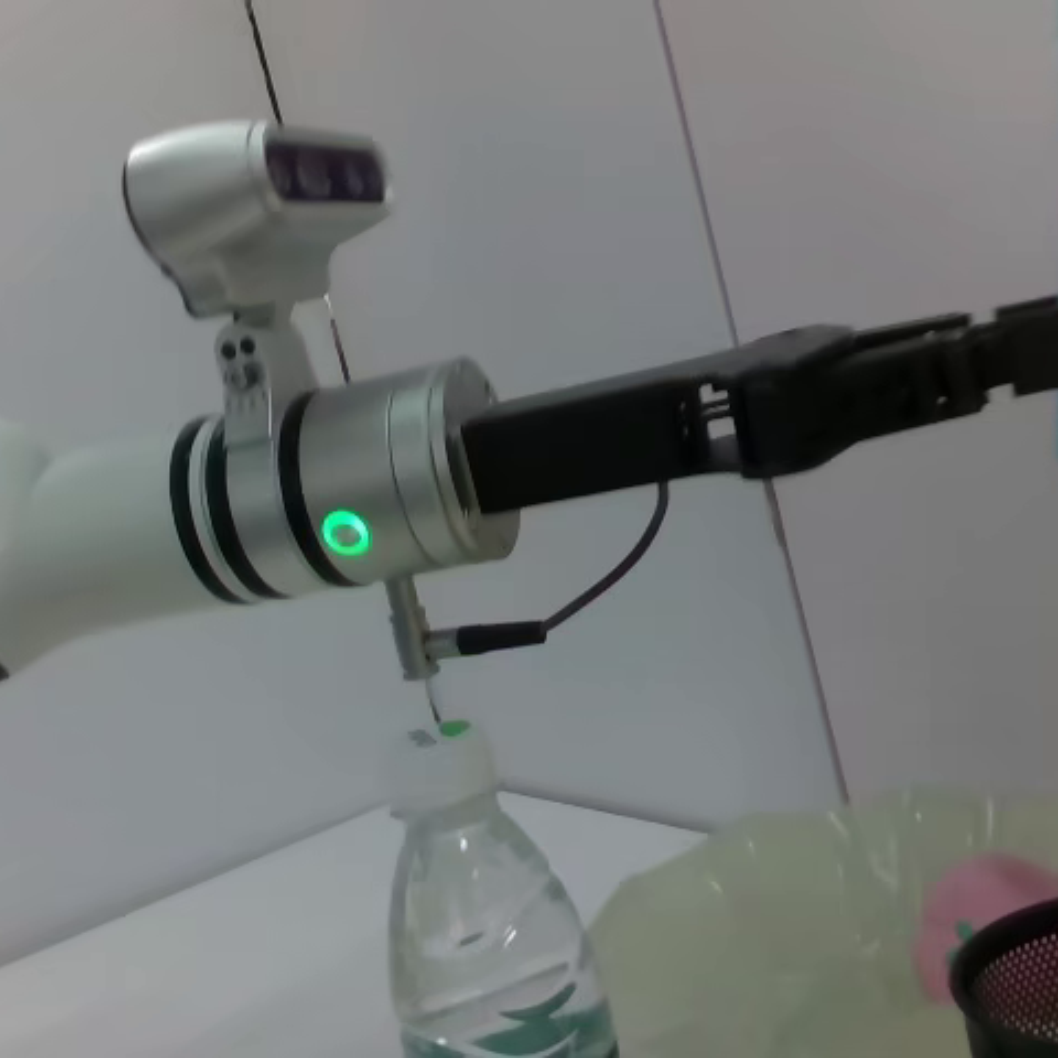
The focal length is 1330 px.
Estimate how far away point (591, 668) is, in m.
0.83
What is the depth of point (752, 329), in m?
0.63
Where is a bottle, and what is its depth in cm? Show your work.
Pixel: (486, 924)
Opposite edges: (388, 921), (560, 884)
Apparent span = √((560 - 388)² + (921 - 884)²) = 176 px
Actual span ≈ 5.0 cm
Distance from the camera = focal length × actual span / apparent span = 1330 × 5.0 / 176 = 37.8 cm
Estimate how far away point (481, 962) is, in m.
0.37
